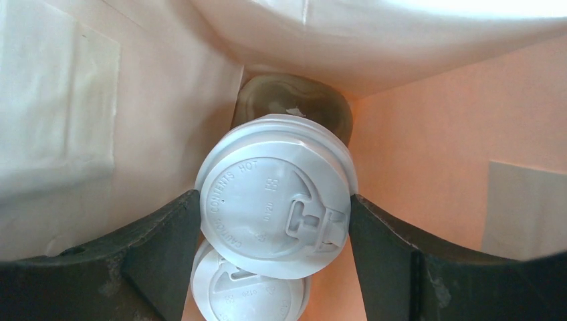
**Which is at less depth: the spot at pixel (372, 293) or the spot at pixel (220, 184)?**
The spot at pixel (372, 293)

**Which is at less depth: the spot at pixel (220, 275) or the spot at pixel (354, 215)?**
The spot at pixel (354, 215)

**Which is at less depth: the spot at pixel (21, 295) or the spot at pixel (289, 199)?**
The spot at pixel (21, 295)

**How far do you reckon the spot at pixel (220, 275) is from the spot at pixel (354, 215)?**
9.2 centimetres

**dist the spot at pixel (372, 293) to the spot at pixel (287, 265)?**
5.2 centimetres

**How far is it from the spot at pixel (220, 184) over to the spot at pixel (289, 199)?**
3.4 centimetres

